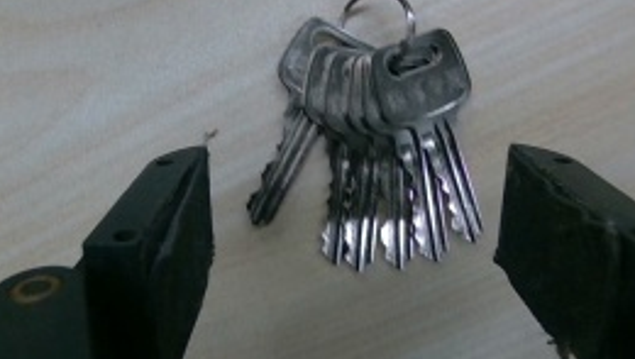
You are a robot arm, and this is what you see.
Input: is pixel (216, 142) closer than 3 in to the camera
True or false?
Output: False
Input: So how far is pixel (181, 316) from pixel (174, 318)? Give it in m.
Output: 0.004
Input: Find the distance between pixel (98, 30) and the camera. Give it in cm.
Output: 13.4
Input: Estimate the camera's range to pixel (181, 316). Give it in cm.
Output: 8.4
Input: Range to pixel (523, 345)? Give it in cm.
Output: 13.5
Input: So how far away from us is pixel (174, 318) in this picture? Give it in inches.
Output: 3.1
